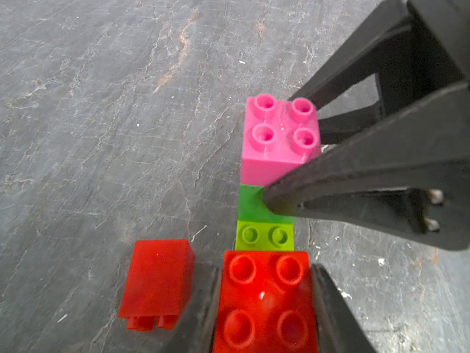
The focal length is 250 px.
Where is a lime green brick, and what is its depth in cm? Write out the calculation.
Position in the image: (257, 235)
Edges: (236, 235), (293, 238)
Size in the image = sqrt((293 - 236)**2 + (238 - 235)**2) = 57 px
Real size ~ 2.6 cm
Distance from the camera = focal length * real size / size in the image = 250 * 2.6 / 57 = 11.4 cm
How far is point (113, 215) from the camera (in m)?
0.20
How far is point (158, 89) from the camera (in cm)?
27.7
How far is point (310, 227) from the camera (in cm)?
20.2
